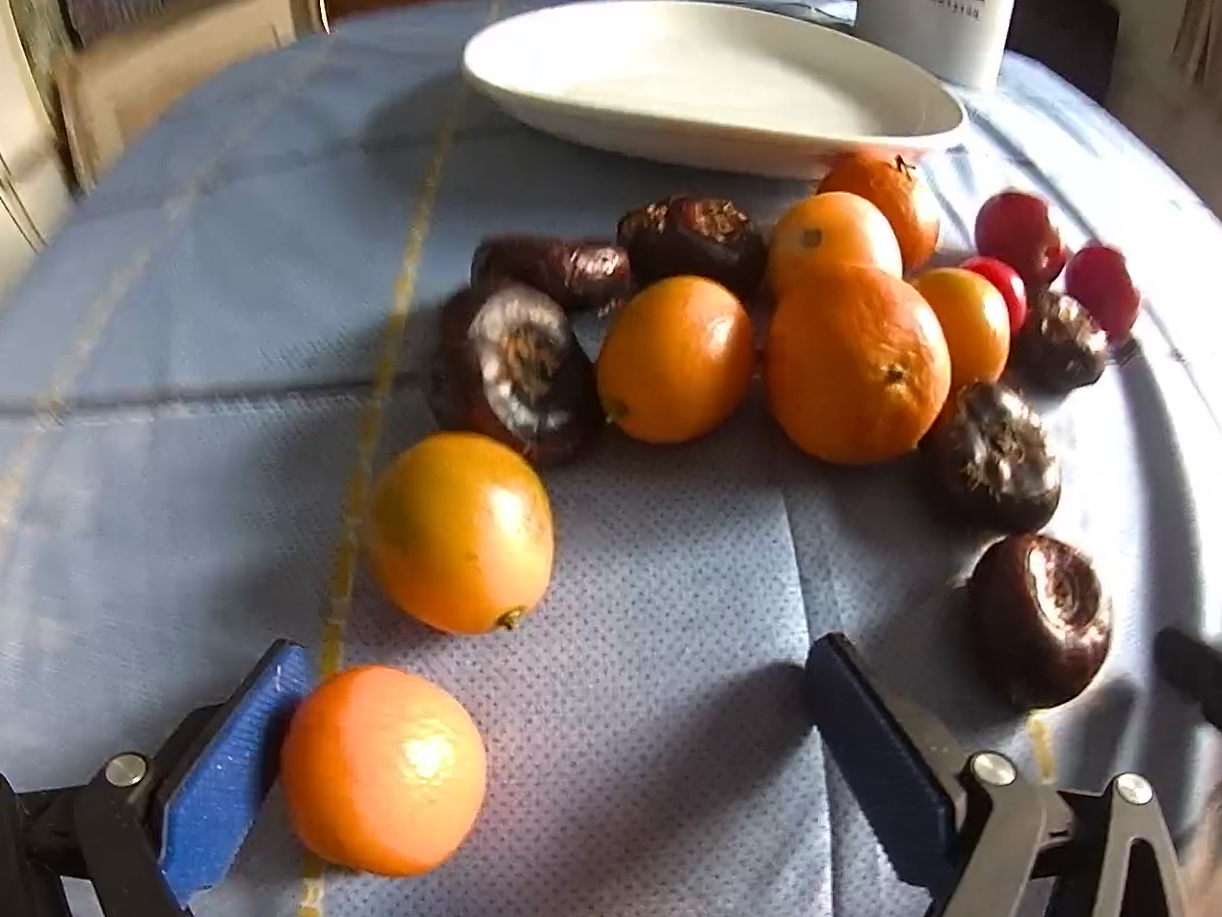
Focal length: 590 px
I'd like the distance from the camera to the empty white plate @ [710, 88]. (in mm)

263mm

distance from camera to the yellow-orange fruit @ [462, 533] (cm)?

9.8cm

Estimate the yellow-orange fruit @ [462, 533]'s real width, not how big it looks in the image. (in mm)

34mm

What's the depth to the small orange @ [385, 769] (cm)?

7.8cm

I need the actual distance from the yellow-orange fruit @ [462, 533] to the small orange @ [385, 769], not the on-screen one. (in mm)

41mm

